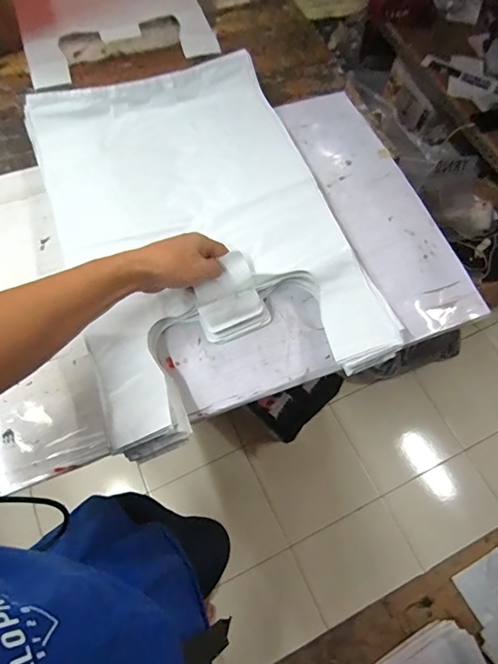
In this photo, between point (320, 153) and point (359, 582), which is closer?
point (320, 153)

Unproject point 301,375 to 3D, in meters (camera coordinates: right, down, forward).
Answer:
(0.066, 0.054, 0.529)

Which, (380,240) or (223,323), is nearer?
(223,323)

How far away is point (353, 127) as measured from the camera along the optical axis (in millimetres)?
717

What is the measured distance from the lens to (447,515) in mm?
1232

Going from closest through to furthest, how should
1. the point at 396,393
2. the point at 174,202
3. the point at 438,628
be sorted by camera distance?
the point at 174,202 < the point at 438,628 < the point at 396,393

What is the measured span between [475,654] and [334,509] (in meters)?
0.446

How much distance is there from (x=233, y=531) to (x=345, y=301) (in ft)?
3.075

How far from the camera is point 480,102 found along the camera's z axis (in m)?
1.404

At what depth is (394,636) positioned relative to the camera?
1110mm

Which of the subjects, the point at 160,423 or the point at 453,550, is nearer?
the point at 160,423

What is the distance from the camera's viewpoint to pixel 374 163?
2.214 ft

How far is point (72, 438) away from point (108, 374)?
91 millimetres

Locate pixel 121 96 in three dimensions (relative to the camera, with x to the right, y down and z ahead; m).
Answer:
(-0.201, -0.371, 0.667)

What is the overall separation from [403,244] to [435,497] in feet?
3.100

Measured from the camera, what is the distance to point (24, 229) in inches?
23.62

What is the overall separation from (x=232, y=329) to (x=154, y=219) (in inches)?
7.87

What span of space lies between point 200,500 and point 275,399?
0.380 meters

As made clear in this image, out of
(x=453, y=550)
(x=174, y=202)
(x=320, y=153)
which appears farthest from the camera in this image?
(x=453, y=550)

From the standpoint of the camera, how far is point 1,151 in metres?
0.683

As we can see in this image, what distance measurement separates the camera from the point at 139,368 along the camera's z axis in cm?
47.5

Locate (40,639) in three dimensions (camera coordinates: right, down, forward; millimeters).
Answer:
(-102, 150, 207)

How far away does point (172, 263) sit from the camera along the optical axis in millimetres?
436
